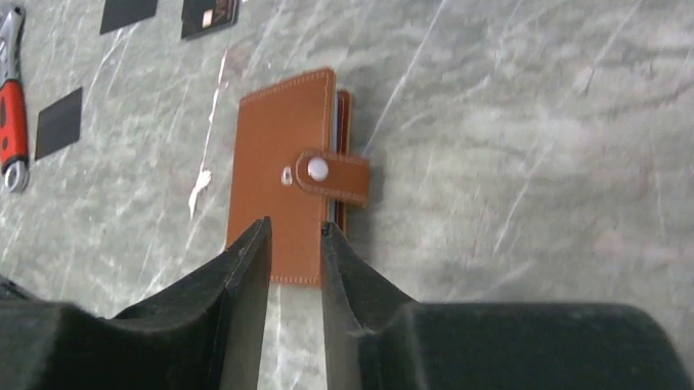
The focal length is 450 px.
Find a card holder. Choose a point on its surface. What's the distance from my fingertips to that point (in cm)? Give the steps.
Where the fingertips would meet: at (293, 229), depth ≈ 14.9 cm
Card holder: at (298, 180), depth ≈ 19.6 cm
Ahead = object depth - fingertip depth = 19.6 - 14.9 = 4.7 cm
Right of the fingertips ≈ 0.0 cm
Down from the fingertips ≈ -1.6 cm
Distance = sqrt(ahead^2 + right^2 + down^2) = sqrt(4.7^2 + 0.0^2 + (-1.6)^2) = 5.0 cm
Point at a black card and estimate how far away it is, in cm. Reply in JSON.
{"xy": [211, 1], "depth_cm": 31.6}
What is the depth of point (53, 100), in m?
0.44
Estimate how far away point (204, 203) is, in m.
0.29
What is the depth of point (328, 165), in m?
0.20
